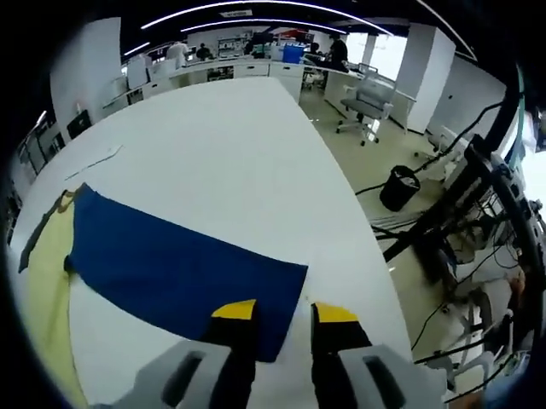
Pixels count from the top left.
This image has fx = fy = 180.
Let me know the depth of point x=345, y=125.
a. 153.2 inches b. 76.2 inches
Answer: b. 76.2 inches
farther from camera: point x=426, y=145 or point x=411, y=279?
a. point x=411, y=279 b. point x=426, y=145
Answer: b. point x=426, y=145
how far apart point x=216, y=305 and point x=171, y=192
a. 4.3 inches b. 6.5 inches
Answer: b. 6.5 inches
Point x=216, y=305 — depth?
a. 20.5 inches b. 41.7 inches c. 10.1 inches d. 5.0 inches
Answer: d. 5.0 inches
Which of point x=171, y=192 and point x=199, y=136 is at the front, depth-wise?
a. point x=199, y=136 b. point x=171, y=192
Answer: b. point x=171, y=192
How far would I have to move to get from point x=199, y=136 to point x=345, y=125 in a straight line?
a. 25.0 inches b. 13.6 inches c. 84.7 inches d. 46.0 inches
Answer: c. 84.7 inches
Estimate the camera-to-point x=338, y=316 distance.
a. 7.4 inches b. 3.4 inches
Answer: b. 3.4 inches
